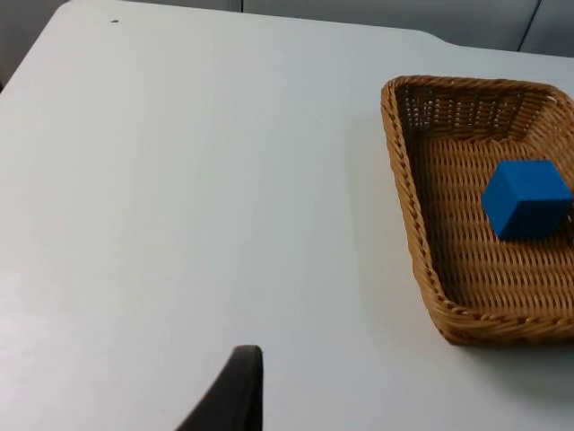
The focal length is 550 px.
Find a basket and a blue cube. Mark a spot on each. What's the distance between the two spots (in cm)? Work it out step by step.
Basket: pixel (404, 180), depth ~ 47.9 cm
Blue cube: pixel (526, 198), depth ~ 46.8 cm
Difference in the image plane ~ 10.2 cm
Depth difference = 47.9 - 46.8 = 1.1 cm
Distance = sqrt(difference in the image plane**2 + depth difference**2) = sqrt(10.2**2 + 1.1**2) = 10.3 cm
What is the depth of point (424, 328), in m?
0.455
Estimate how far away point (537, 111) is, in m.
0.582
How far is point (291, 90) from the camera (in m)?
0.654
